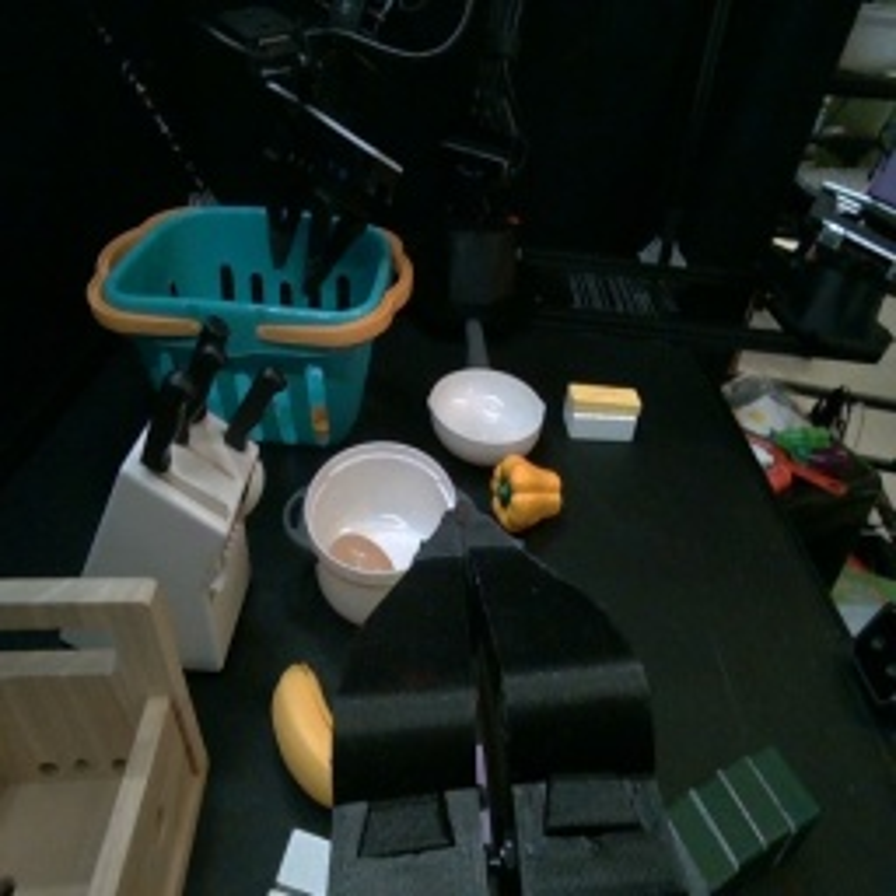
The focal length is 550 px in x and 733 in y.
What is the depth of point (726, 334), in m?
0.699
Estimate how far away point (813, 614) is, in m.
0.434
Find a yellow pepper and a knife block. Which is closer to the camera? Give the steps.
Yellow pepper: at (523, 491), depth ≈ 44.9 cm
Knife block: at (183, 526), depth ≈ 29.6 cm
Compare the depths: 29.6 < 44.9
Closer: knife block
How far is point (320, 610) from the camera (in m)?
0.397
